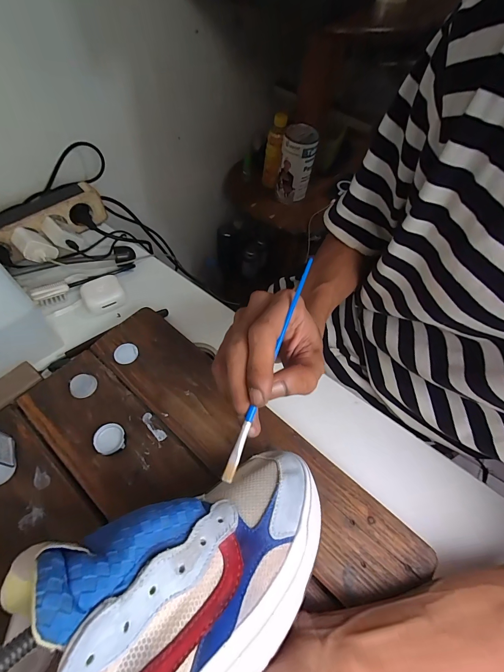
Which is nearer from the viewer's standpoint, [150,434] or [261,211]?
[150,434]

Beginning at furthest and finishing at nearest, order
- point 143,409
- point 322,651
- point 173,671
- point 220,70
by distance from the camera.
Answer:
1. point 220,70
2. point 143,409
3. point 322,651
4. point 173,671

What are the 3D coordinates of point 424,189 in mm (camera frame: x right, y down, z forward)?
(141, -119, 257)

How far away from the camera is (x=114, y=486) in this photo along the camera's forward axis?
30.2cm

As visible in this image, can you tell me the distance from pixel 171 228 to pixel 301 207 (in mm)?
398

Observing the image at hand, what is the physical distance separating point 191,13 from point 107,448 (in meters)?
0.80

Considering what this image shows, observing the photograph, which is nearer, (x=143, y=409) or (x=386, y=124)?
(x=386, y=124)

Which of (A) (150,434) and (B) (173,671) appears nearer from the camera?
(B) (173,671)

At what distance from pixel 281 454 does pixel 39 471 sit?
9.24 inches

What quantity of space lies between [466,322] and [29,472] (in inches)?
16.59

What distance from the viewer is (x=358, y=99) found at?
1002mm

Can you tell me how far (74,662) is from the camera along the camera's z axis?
0.417 feet

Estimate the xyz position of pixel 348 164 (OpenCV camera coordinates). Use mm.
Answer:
(294, -523, 963)

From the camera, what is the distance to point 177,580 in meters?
0.17

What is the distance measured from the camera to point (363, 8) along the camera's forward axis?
0.55m

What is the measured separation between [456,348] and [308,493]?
0.20 m

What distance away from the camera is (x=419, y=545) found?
11.50 inches

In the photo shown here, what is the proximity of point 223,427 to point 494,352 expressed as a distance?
0.851ft

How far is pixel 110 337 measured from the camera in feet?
1.27

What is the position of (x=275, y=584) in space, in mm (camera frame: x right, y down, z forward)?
(15, 156, 199)

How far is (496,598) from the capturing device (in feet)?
0.82

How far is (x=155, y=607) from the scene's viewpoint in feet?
0.52

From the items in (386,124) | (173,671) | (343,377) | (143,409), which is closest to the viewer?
(173,671)
